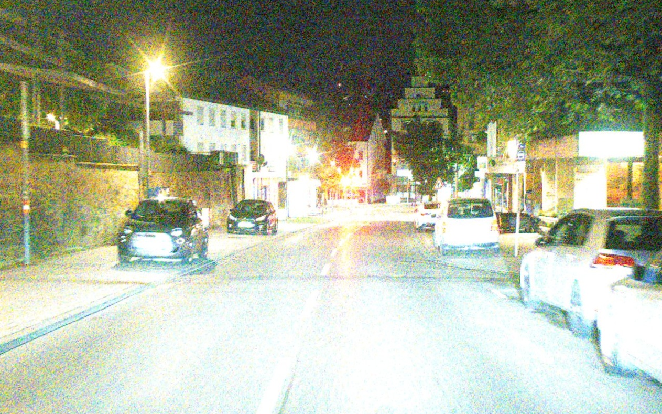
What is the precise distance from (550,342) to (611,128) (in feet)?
53.5

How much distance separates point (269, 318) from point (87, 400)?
4.54m

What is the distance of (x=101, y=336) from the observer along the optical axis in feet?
33.0

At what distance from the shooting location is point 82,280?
16145 mm

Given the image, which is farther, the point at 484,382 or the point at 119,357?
the point at 119,357

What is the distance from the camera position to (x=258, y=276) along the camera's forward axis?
17223 millimetres

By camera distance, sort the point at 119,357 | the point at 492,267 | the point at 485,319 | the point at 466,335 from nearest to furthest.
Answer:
the point at 119,357
the point at 466,335
the point at 485,319
the point at 492,267

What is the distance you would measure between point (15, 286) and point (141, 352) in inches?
267

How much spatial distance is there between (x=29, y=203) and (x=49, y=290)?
570 centimetres

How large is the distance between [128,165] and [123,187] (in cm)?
372

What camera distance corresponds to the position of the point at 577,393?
676 centimetres

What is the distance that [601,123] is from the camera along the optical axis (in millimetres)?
24515

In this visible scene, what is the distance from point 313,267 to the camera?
63.4ft

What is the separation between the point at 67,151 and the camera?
26.3 meters

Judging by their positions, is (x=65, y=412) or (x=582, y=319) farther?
(x=582, y=319)

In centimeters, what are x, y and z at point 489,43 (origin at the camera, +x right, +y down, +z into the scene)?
(410, -402, 2167)

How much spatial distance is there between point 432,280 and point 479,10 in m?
7.89

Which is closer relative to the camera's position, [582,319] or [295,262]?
[582,319]

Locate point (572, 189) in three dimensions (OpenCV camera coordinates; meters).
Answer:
(8.94, -0.61, 30.91)

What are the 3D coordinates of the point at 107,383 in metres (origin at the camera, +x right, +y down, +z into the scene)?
(-1.90, 1.43, 7.34)

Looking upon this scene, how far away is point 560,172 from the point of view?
30.9 meters

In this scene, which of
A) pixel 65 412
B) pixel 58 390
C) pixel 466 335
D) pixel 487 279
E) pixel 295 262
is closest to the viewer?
pixel 65 412

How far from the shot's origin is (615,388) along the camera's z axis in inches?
273
